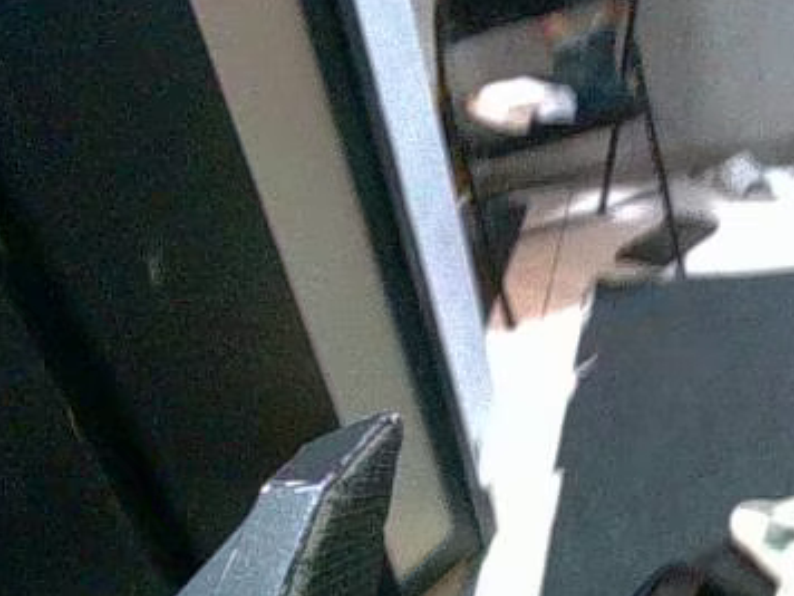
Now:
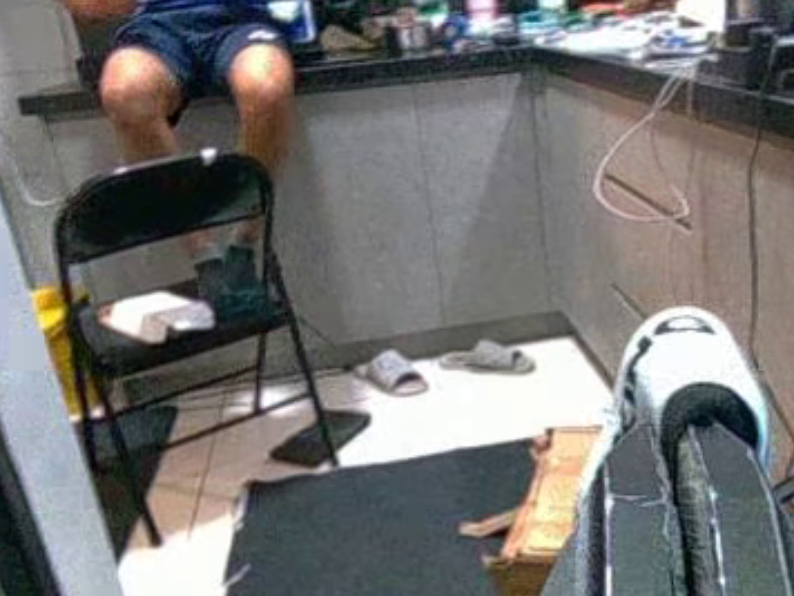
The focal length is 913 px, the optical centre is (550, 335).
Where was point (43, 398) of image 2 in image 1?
[433, 163]
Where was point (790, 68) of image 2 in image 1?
out of view
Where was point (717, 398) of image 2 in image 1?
on the gripper
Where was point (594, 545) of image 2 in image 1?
on the gripper
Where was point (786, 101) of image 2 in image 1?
out of view
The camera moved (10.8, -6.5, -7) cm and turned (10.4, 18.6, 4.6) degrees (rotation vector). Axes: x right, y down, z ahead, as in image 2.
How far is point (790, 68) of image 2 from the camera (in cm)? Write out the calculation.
Same point in image 1: out of view, so can't triangulate
Depth ≈ 119.6 cm
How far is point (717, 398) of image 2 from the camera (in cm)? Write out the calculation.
Same point in image 1: it moves with the camera, so can't triangulate
Depth ≈ 10.5 cm
